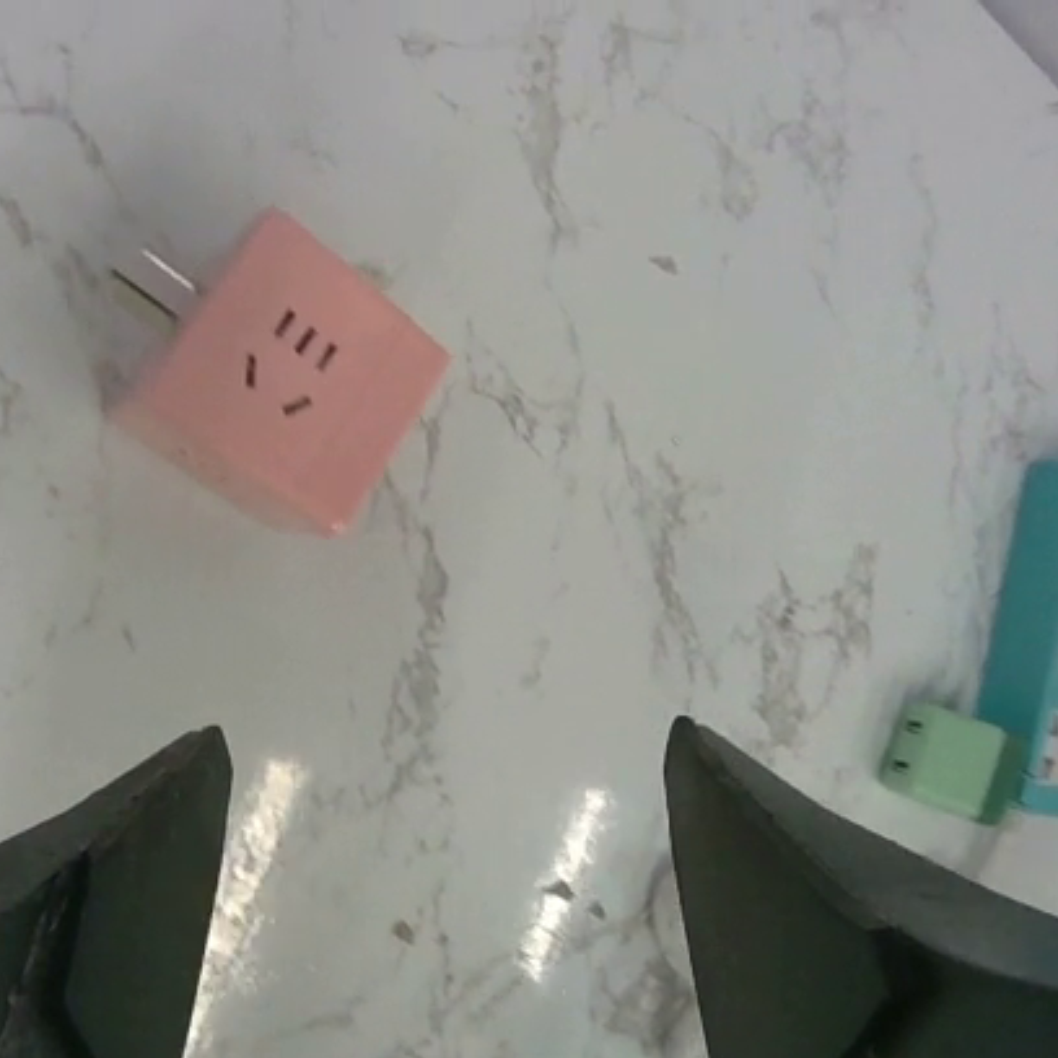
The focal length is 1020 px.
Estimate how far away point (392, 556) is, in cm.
32.8
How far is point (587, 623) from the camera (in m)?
0.364
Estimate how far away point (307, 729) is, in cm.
32.2
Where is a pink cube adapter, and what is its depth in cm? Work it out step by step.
Location: (281, 372)
Endpoints: (128, 271), (394, 448)
Span in pixels = sqrt((394 - 128)**2 + (448 - 271)**2) = 320 px
Actual span ~ 8.0 cm
Distance from the camera = focal length * actual span / span in pixels = 1020 * 8.0 / 320 = 25.5 cm
